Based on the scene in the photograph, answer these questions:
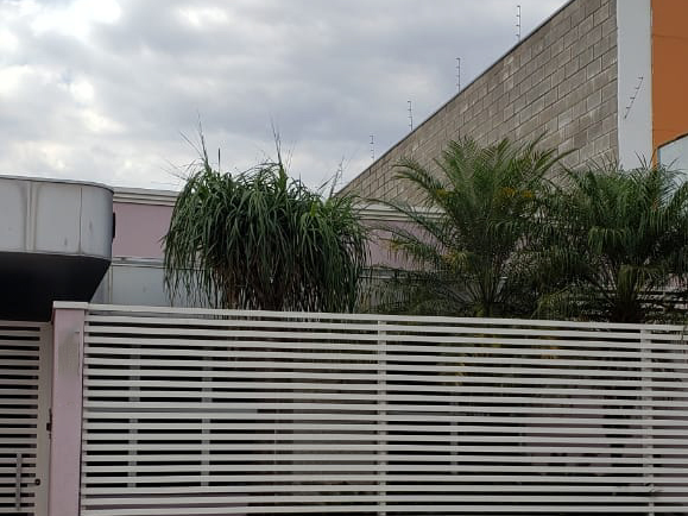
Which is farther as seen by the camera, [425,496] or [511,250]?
[511,250]

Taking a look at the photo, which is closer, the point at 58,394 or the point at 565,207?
the point at 58,394

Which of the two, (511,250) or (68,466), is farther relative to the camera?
(511,250)

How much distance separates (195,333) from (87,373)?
870 mm

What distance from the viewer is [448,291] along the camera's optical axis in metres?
12.1

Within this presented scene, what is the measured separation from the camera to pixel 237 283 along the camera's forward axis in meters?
10.3

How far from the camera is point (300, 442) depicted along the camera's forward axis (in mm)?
9289

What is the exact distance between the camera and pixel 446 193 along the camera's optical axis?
479 inches

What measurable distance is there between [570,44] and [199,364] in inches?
580

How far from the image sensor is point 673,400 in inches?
396

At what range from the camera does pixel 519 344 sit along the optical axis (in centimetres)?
982

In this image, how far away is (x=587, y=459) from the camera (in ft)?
32.1

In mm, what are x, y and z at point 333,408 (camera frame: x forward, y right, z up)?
(9400, -84, -1181)

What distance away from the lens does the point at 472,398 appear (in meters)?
9.64

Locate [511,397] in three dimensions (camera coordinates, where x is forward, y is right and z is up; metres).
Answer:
(9.72, 1.36, -1.13)

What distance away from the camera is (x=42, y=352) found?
10197 mm

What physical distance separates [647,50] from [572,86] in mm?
1778

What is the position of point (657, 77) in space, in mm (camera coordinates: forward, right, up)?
(20483, 5234, 2980)

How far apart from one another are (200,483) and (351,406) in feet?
4.37

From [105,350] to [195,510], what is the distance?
138cm

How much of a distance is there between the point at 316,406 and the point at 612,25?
13240 millimetres
